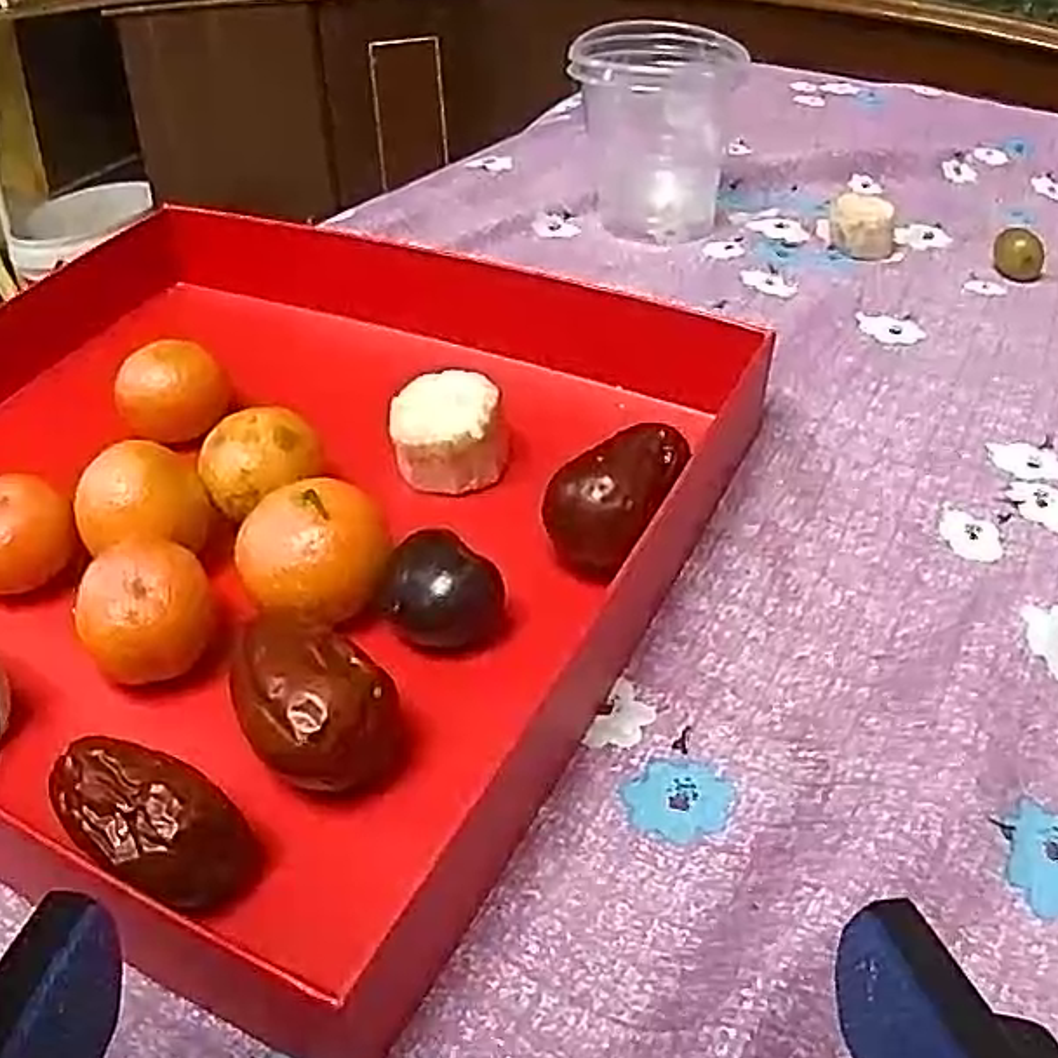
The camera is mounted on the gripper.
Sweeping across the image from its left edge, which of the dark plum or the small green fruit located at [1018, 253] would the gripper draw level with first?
the dark plum
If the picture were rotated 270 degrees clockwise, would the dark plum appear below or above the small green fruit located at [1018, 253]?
below
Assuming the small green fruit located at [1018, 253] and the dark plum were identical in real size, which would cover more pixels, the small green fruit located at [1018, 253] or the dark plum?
the dark plum
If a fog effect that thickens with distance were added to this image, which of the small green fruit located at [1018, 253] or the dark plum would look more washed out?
the small green fruit
